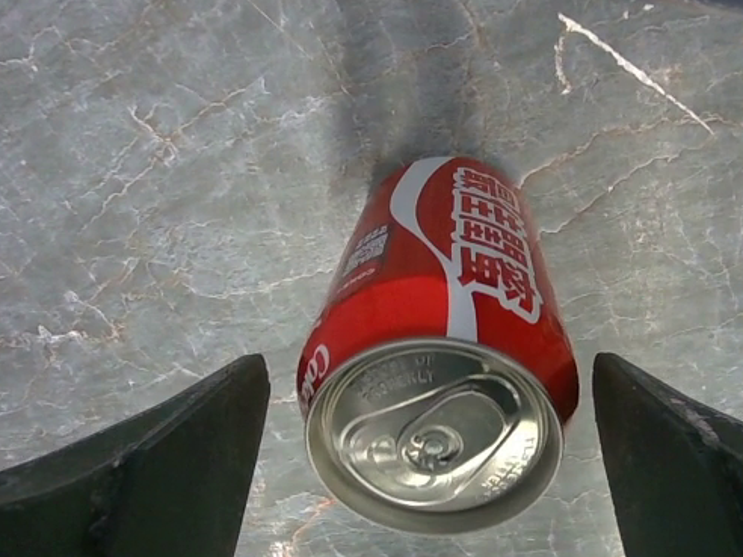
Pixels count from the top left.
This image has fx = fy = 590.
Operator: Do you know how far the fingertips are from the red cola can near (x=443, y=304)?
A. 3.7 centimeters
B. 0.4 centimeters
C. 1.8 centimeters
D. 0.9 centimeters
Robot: A.
